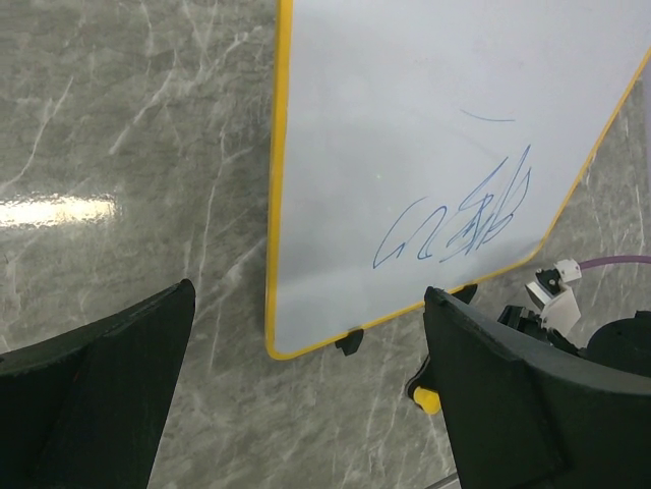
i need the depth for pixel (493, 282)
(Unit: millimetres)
479
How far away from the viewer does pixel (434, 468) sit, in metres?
0.435
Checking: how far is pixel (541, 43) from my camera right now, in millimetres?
259
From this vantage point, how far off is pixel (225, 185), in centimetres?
33.0
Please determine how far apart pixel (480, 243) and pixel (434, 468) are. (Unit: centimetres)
25.4
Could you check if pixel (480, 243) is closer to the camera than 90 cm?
Yep.
